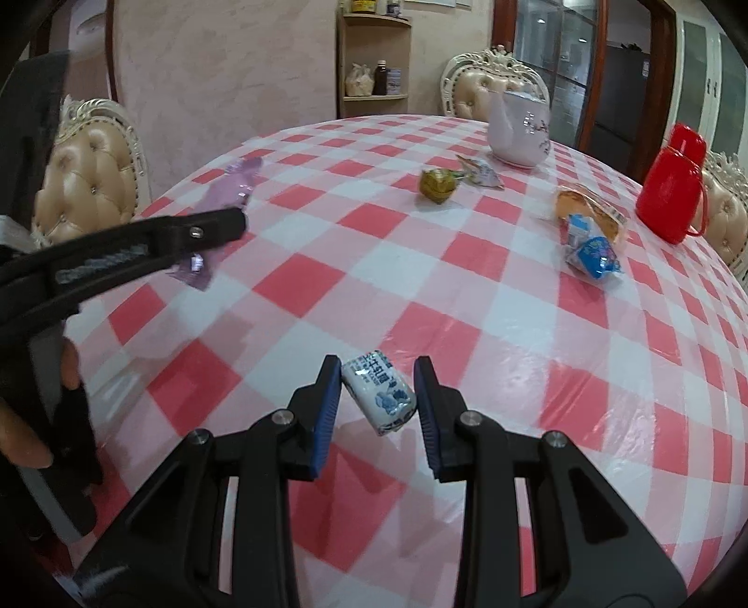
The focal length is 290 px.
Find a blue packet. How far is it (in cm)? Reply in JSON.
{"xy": [592, 250], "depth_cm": 22.3}
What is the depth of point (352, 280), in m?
0.233
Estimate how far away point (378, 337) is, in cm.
19.1
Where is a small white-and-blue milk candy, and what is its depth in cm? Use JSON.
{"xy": [380, 399], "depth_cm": 11.2}
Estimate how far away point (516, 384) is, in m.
0.164
